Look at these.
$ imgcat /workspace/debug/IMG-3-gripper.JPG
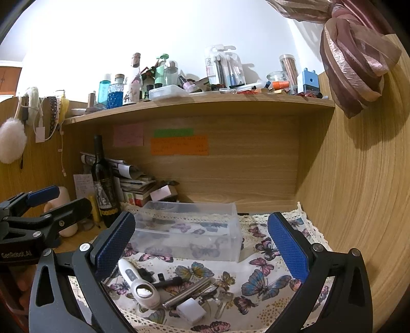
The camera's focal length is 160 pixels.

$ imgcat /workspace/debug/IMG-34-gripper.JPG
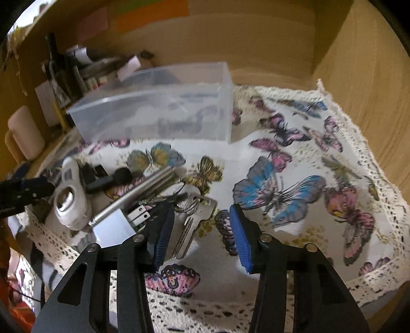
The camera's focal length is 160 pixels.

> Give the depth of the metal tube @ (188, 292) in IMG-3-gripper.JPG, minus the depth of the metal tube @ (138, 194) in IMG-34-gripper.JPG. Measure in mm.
72
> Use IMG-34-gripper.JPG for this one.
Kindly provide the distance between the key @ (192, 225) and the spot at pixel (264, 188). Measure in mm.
78
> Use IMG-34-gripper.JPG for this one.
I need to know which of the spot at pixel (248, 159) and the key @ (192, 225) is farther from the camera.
spot at pixel (248, 159)
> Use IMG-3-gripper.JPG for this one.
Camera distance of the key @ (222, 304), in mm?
191
